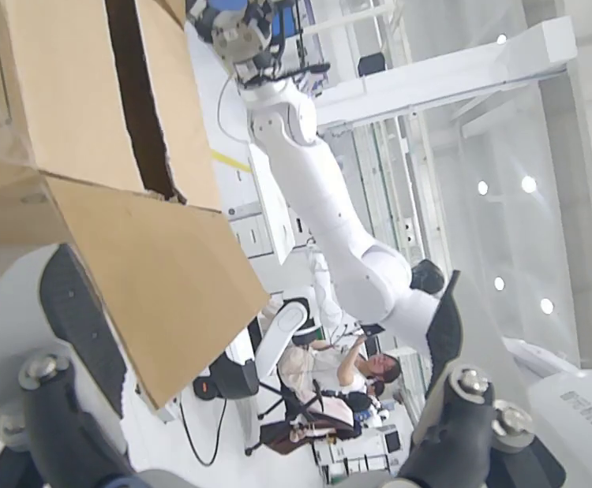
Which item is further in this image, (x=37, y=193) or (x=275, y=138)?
(x=275, y=138)

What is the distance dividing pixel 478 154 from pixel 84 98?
254.61 inches

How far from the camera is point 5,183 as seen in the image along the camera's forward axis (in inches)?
6.30

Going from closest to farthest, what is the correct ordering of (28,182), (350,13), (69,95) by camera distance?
(28,182) < (69,95) < (350,13)

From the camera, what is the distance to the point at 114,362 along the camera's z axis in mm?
106

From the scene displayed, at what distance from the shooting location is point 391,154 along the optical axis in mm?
6196

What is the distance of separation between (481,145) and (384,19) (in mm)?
2293

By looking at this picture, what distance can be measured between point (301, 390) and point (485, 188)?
468.7cm

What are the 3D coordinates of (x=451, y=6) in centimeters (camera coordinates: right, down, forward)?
(208.8, -320.4, 523.0)

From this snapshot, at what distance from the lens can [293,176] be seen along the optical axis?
1.855 feet

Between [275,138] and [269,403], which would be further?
[269,403]

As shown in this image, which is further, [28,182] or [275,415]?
[275,415]

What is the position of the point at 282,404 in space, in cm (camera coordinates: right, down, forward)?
(-10.2, 123.1, 283.6)

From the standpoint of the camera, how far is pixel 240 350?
1.966 m

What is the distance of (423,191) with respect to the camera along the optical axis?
245.48 inches

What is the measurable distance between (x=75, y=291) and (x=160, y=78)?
1.036ft

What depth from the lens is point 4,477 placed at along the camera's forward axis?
0.069m

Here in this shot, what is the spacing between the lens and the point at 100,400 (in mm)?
81

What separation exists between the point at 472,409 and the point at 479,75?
5.101m

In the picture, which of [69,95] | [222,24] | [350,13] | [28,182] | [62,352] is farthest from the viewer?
[350,13]

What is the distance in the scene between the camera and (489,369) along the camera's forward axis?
0.092m

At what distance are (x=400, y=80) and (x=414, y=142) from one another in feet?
5.777

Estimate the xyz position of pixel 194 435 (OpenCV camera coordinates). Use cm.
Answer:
(-52.7, 100.5, 188.7)
